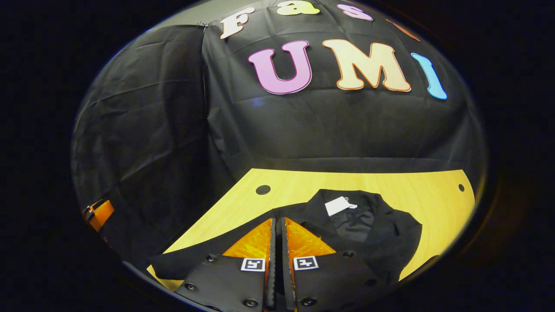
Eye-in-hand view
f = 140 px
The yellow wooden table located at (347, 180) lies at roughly 17 inches from the camera.
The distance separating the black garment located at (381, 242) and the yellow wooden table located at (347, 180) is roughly 11 inches.
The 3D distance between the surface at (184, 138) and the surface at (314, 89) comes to 31 inches.
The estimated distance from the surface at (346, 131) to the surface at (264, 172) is 18 inches.
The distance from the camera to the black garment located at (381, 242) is 8 inches.
